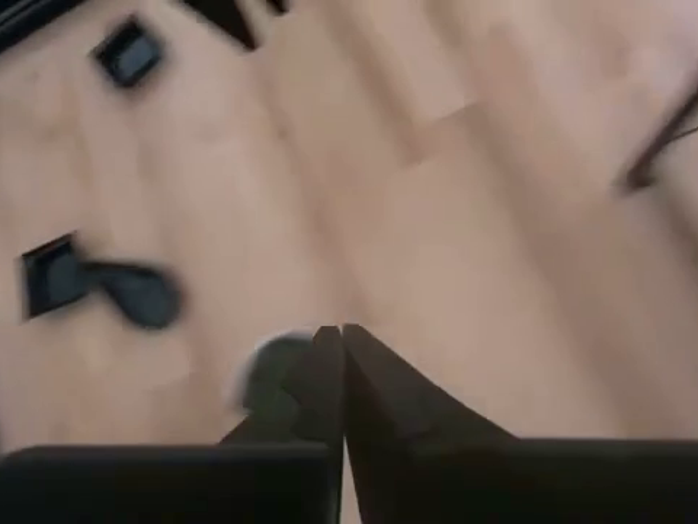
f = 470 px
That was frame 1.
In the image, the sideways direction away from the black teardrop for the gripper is right.
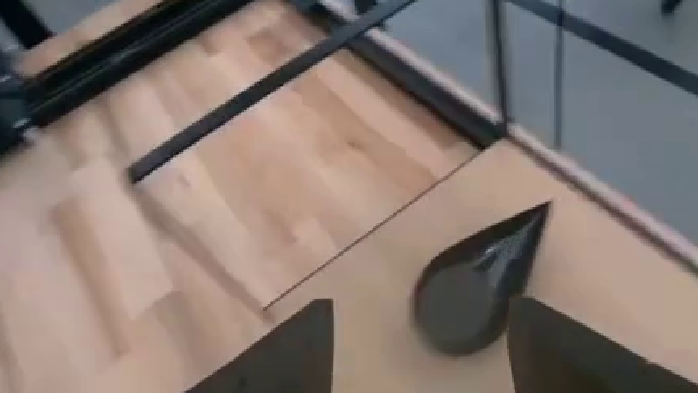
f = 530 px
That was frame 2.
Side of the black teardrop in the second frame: right.
